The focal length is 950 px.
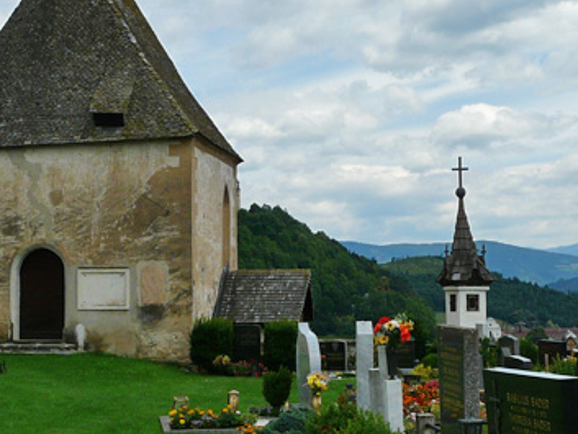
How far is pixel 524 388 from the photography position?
25.5ft

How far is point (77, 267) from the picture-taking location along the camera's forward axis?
26.5 meters

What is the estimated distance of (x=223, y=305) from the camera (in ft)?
96.1

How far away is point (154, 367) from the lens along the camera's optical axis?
24887 millimetres

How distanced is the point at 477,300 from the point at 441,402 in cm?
1818

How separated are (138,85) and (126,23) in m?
2.76

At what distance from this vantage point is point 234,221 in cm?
3341

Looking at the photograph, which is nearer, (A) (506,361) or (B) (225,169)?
(A) (506,361)

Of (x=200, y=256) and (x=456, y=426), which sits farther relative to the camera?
(x=200, y=256)

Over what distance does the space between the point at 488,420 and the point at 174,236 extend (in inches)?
716

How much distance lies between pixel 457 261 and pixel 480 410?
18.4m

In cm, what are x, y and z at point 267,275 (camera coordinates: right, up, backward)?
(-68, -179, -2986)

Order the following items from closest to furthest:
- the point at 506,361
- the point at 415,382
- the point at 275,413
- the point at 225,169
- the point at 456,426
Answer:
the point at 456,426 → the point at 506,361 → the point at 275,413 → the point at 415,382 → the point at 225,169

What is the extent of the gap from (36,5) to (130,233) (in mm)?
8270

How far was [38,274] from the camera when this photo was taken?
2711cm

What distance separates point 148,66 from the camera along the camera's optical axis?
1081 inches

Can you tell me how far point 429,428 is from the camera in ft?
34.2

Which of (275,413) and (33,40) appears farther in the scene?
(33,40)

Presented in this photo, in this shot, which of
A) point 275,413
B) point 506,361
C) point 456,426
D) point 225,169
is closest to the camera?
point 456,426

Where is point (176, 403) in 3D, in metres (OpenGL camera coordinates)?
(-1.88, -3.05, -16.08)

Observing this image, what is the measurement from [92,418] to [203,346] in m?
9.92

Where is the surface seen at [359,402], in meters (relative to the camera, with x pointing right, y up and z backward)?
(0.93, -2.45, -13.22)

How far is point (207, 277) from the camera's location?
91.7ft
